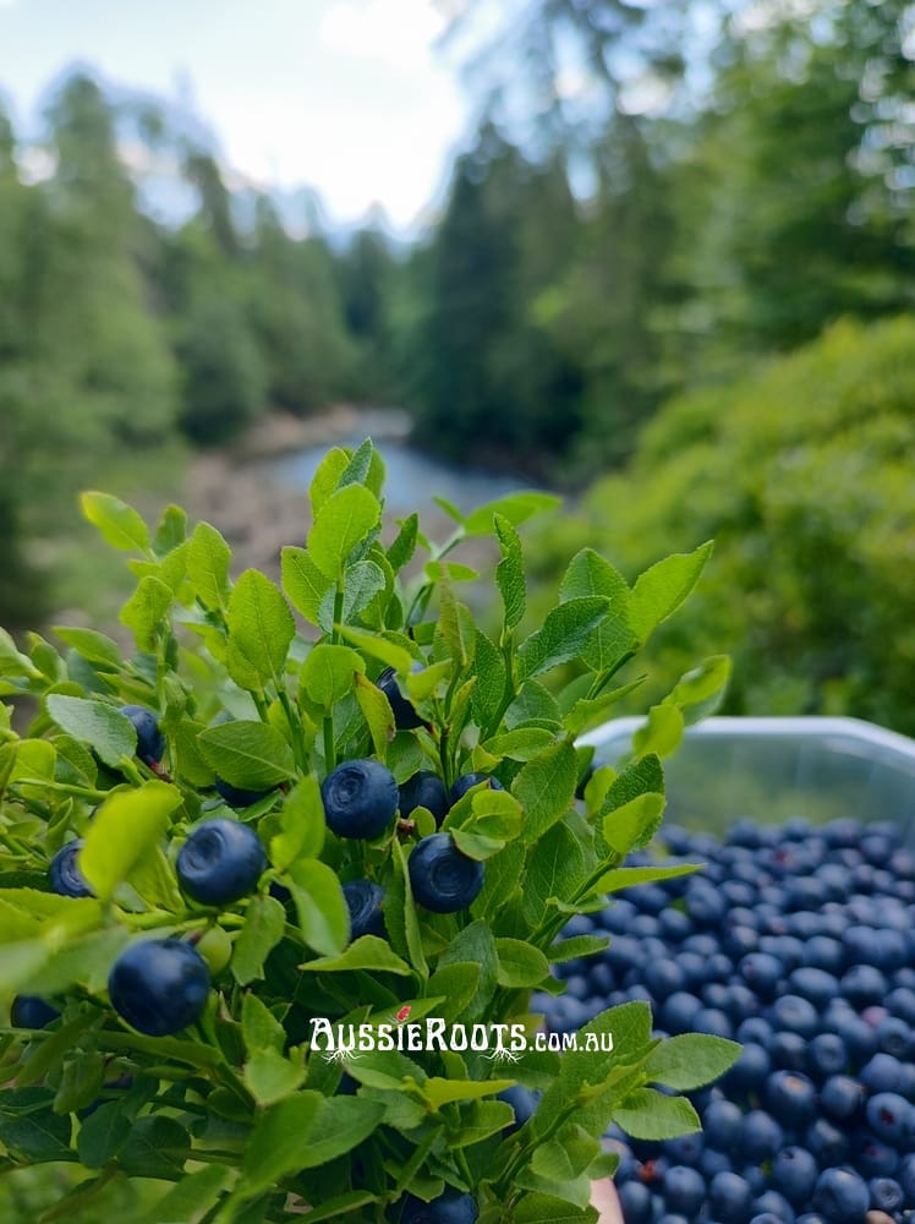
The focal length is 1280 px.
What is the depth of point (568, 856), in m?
0.14
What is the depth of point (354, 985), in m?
0.14
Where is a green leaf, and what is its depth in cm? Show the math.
Position in the image: (406, 914)
Endpoints: (394, 839), (422, 976)
Apparent size = √((422 - 394)² + (976 - 839)²) = 140 px
Real size ≈ 1.4 cm
Depth = focal length × real size / apparent size = 1280 × 1.4 / 140 = 12.8 cm
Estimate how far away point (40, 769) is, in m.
0.14
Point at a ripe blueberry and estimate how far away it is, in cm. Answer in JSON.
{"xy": [159, 985], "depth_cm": 11.2}
